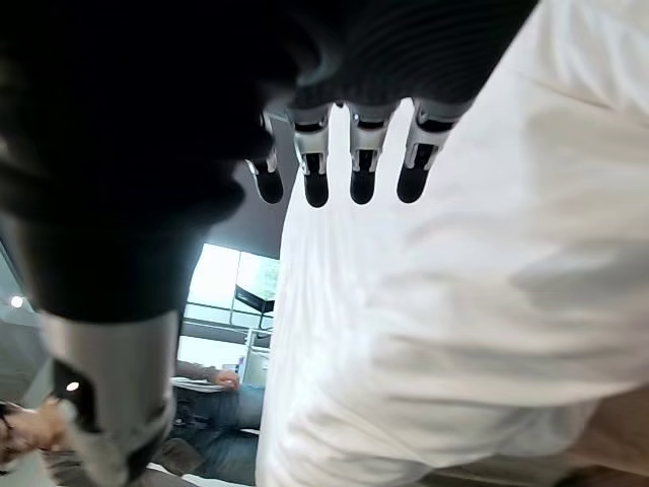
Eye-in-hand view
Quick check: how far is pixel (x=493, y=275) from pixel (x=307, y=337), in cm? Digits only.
41.2
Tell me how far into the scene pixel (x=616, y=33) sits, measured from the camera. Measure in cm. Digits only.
13.8
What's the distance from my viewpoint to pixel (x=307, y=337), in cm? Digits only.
55.9
